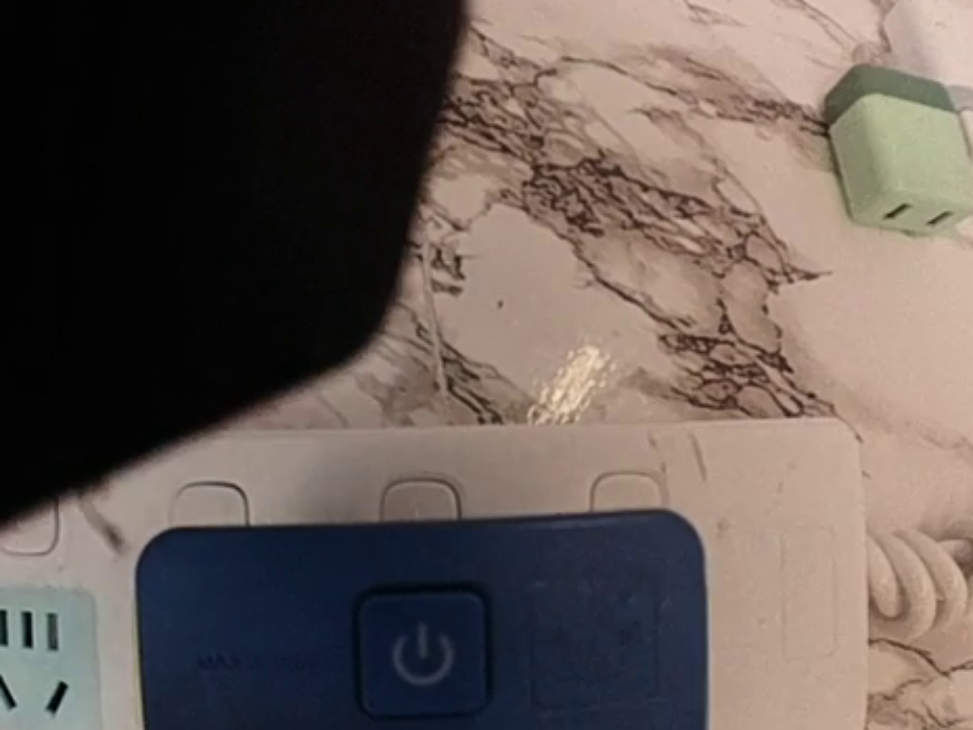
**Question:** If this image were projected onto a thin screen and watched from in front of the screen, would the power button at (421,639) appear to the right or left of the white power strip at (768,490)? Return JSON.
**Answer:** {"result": "left"}

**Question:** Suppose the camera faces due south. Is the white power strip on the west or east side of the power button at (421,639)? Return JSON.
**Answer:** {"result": "west"}

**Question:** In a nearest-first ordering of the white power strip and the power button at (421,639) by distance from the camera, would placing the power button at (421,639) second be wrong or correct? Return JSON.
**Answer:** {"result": "wrong"}

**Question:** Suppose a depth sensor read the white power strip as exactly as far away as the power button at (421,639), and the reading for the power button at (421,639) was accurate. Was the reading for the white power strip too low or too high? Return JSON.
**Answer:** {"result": "too low"}

